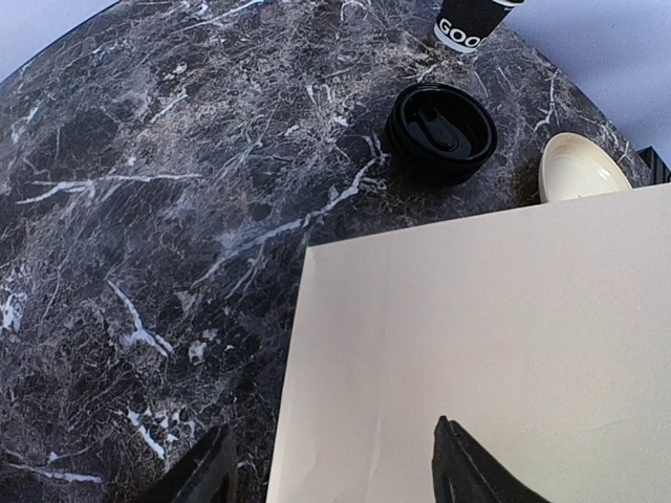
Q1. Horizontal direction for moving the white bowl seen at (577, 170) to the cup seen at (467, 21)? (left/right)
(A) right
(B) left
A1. (B)

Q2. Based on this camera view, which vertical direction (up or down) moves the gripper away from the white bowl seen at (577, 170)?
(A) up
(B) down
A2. (B)

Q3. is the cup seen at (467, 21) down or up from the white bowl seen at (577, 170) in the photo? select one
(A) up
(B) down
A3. (A)

